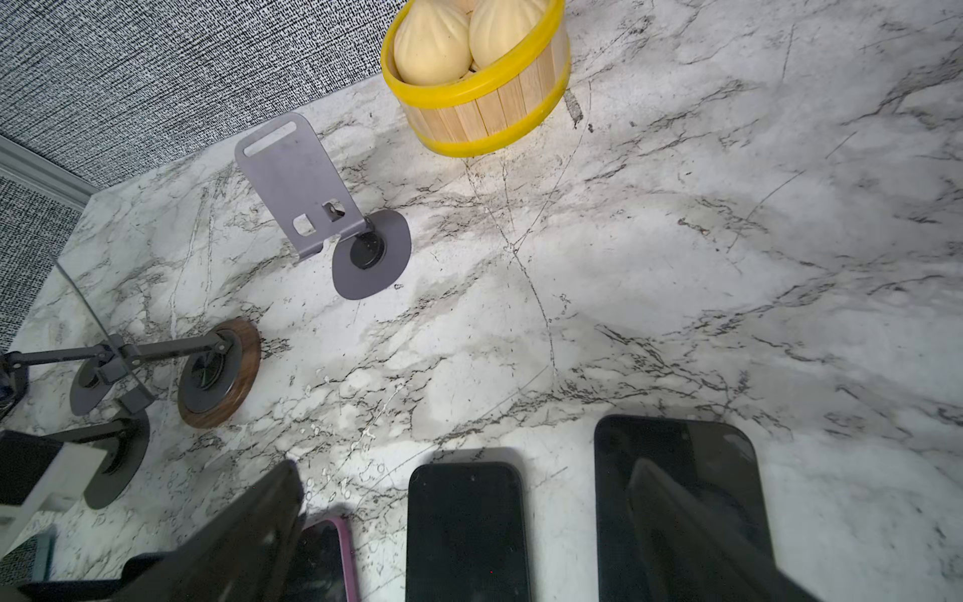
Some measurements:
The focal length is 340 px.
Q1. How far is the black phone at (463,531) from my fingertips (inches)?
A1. 4.9 in

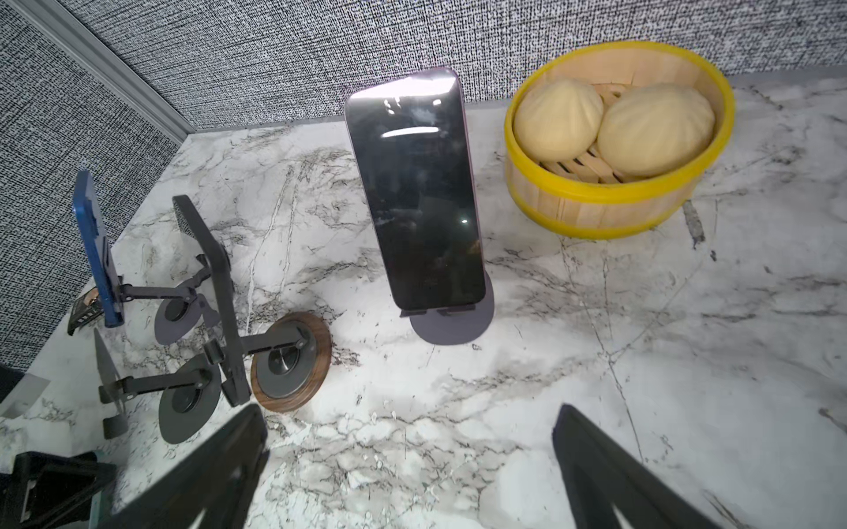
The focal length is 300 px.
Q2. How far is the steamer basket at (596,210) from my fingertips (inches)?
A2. 8.8 in

